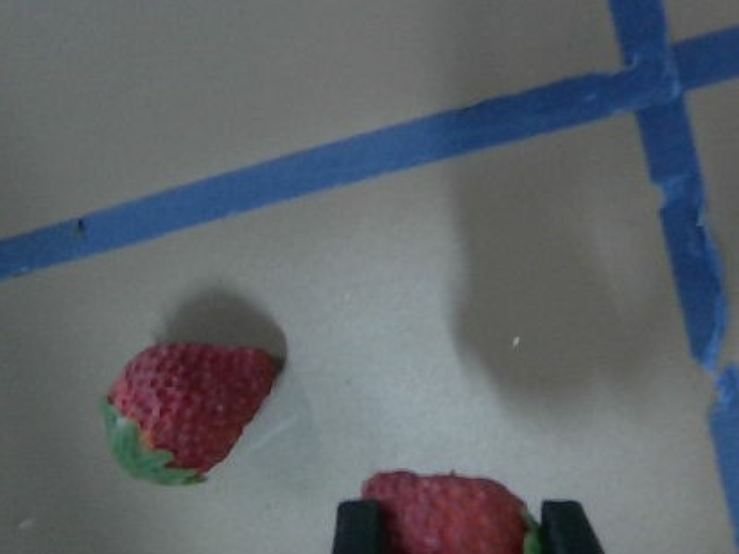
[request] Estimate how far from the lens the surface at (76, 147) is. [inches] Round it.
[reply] The camera is 8 inches from the surface at (76, 147).
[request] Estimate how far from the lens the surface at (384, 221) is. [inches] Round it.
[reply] The camera is 7 inches from the surface at (384, 221).
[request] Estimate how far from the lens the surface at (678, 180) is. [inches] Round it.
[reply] The camera is 7 inches from the surface at (678, 180).
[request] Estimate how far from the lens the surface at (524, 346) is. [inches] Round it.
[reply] The camera is 7 inches from the surface at (524, 346).
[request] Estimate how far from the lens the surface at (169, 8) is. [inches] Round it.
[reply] The camera is 7 inches from the surface at (169, 8).
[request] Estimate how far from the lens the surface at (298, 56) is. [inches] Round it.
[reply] The camera is 7 inches from the surface at (298, 56).
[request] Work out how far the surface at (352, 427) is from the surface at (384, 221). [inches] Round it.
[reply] roughly 2 inches
